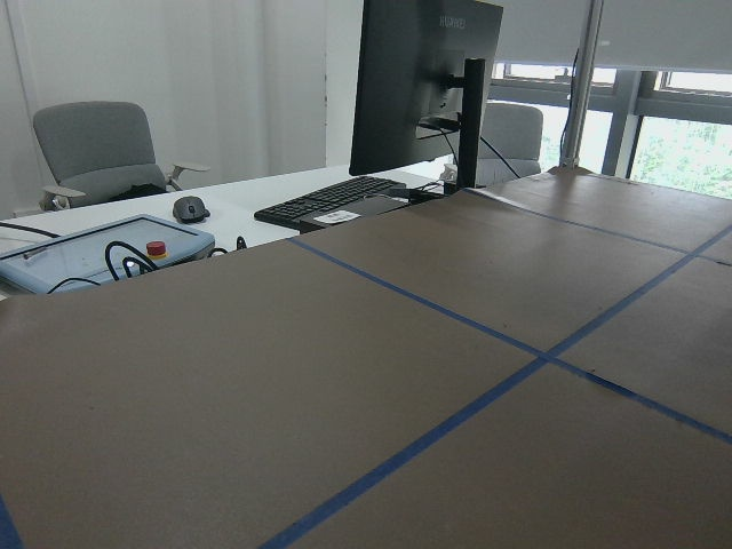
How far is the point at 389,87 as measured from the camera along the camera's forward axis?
89.4cm

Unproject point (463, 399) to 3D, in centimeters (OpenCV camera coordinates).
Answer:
(7.6, 9.6, 41.5)

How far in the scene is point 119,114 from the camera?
1.874 meters

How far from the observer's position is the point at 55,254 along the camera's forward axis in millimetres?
814

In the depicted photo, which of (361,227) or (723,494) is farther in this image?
(361,227)

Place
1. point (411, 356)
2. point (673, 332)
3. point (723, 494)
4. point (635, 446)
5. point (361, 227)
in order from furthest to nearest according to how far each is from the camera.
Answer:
point (361, 227), point (673, 332), point (411, 356), point (635, 446), point (723, 494)

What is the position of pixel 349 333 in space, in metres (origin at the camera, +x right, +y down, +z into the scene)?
(-0.016, 0.054, 0.502)

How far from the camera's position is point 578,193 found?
101.0 centimetres

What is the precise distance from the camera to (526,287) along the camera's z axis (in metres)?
0.612

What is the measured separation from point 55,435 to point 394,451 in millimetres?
232

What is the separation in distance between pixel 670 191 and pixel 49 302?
1077 millimetres

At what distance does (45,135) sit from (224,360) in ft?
5.240

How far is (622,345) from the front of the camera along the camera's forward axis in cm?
50.0

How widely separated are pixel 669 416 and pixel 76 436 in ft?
1.415

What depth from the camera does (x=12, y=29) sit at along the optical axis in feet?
5.766

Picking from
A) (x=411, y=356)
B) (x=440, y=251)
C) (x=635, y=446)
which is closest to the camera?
(x=635, y=446)

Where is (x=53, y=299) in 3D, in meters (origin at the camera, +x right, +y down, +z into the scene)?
(-0.323, 0.023, 0.547)

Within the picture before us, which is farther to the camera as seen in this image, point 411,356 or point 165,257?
point 165,257

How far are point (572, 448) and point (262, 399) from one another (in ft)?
0.744

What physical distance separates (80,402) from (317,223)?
0.540 m

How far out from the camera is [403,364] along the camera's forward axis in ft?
1.502

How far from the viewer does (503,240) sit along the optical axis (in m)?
0.757

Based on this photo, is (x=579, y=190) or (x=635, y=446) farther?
(x=579, y=190)
